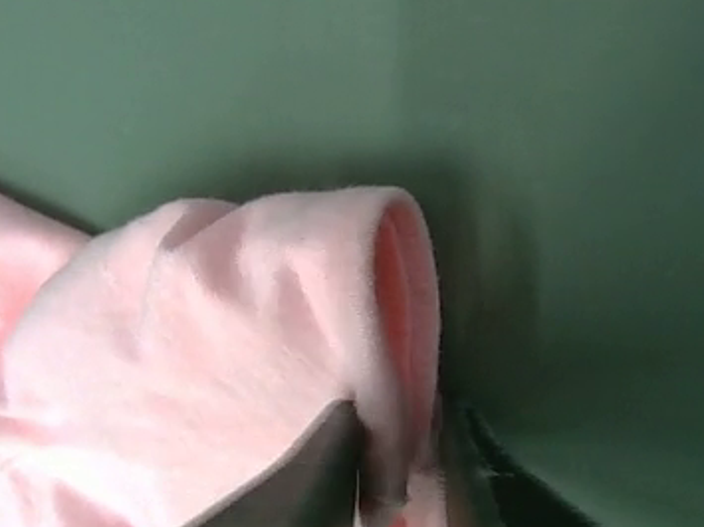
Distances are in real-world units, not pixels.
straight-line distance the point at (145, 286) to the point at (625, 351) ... 3.9 inches
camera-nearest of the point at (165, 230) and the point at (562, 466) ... the point at (562, 466)
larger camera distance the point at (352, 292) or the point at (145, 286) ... the point at (145, 286)
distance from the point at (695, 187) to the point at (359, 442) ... 2.5 inches
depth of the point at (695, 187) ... 4.1 inches
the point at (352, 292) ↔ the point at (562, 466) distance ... 2.0 inches
